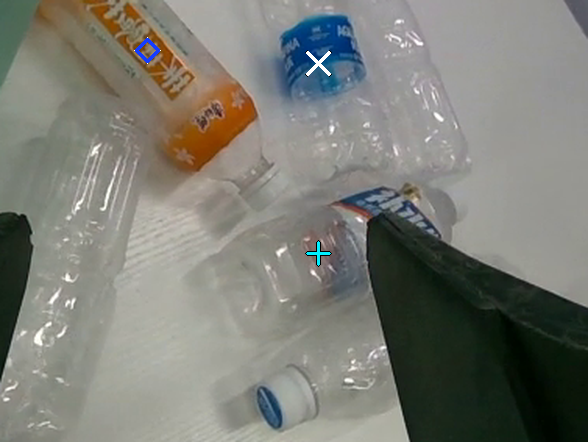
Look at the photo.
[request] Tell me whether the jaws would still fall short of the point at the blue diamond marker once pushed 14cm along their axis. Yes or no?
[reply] Yes
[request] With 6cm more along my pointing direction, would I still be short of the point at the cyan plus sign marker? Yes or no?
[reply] Yes
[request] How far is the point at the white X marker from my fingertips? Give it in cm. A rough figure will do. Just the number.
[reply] 31
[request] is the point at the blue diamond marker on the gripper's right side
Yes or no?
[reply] No
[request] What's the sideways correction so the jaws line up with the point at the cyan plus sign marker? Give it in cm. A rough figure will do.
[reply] right by 7
